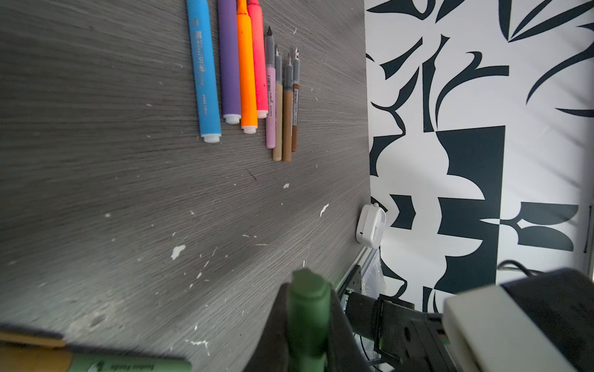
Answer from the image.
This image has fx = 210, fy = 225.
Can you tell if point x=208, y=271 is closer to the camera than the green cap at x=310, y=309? no
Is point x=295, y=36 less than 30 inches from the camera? yes
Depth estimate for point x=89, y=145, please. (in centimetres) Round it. 11 centimetres
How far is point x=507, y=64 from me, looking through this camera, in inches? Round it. 18 inches
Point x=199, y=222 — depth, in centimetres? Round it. 17 centimetres
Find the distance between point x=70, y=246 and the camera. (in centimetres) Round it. 11 centimetres
